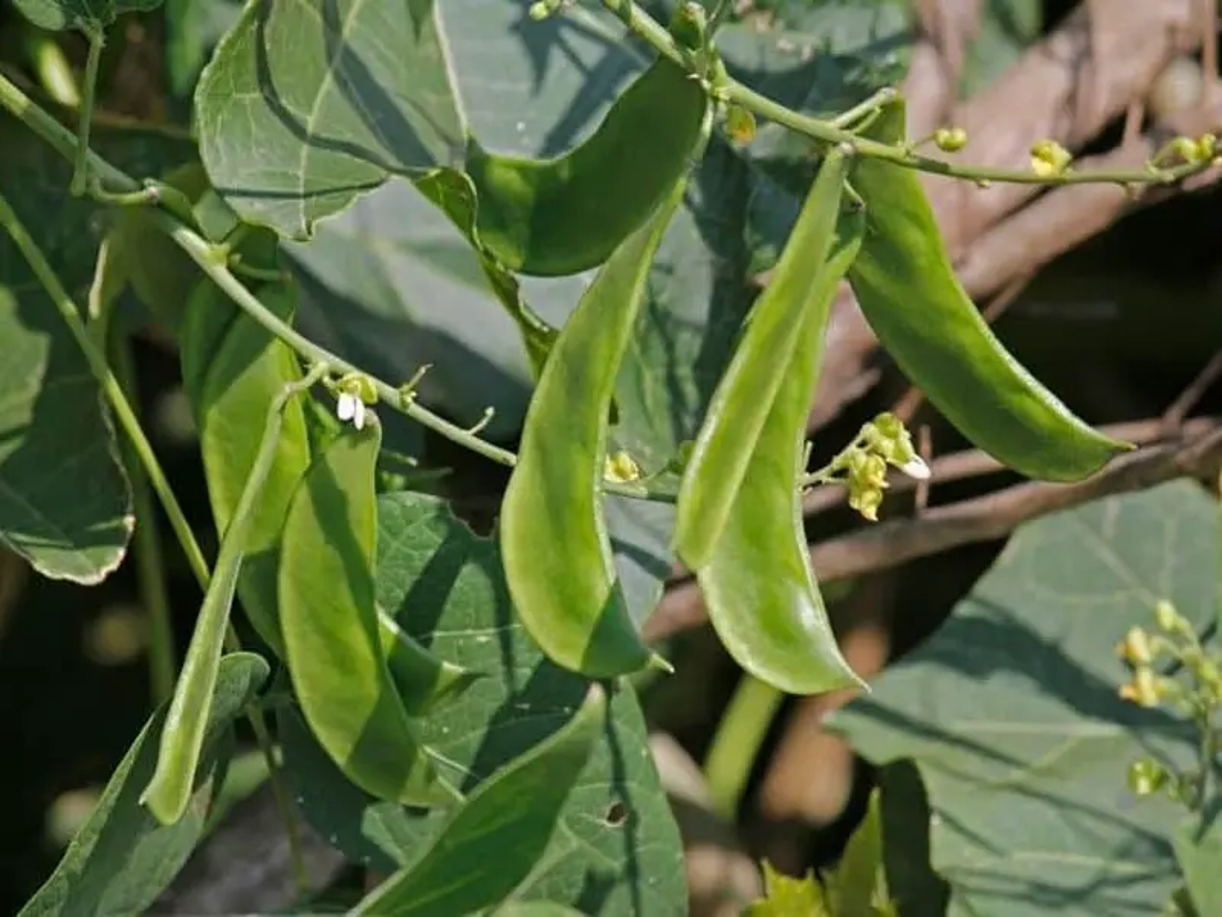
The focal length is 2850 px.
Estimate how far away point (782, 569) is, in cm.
47.5
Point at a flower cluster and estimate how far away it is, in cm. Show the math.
Pixel: (876, 462)
Edge pixels: (850, 505), (903, 424)
Size in the image = sqrt((903 - 850)^2 + (505 - 424)^2) = 97 px
Real size ≈ 1.7 cm
Distance from the camera = focal length * real size / size in the image = 2850 * 1.7 / 97 = 49.9 cm
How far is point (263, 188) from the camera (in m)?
0.54
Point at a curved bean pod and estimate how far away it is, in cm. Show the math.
Pixel: (573, 479)
Edge pixels: (555, 662), (674, 185)
Size in the image = sqrt((674 - 555)^2 + (662 - 185)^2) = 492 px
Real size ≈ 8.1 cm
Distance from the camera = focal length * real size / size in the image = 2850 * 8.1 / 492 = 46.9 cm
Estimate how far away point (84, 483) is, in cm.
58.8
